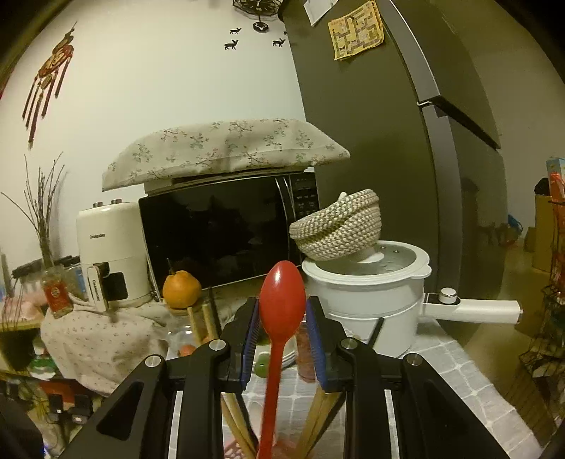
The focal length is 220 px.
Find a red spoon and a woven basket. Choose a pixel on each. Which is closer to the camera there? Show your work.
Red spoon: at (283, 295), depth ≈ 11.9 cm
Woven basket: at (348, 227), depth ≈ 31.5 cm
Depths: 11.9 < 31.5
Closer to the camera: red spoon
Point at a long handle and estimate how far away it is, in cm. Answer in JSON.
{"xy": [273, 378], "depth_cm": 10.5}
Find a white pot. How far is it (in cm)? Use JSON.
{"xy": [357, 290], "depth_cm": 28.3}
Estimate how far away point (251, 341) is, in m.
0.084
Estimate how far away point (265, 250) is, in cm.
51.8
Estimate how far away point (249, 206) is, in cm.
48.8
